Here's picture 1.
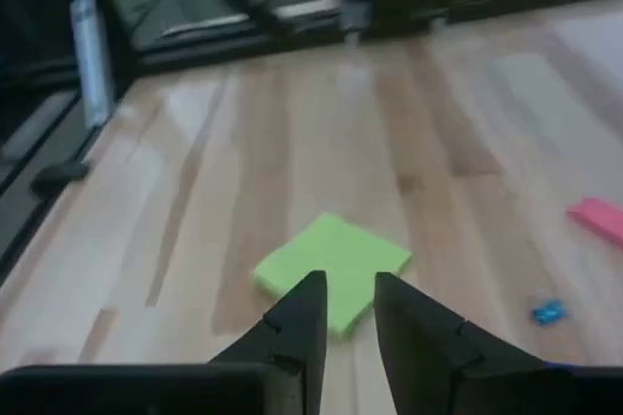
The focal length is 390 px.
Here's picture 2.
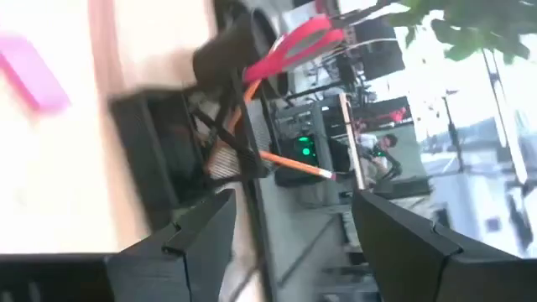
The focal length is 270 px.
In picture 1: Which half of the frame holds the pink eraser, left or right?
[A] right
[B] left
[A]
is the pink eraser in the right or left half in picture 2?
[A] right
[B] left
[B]
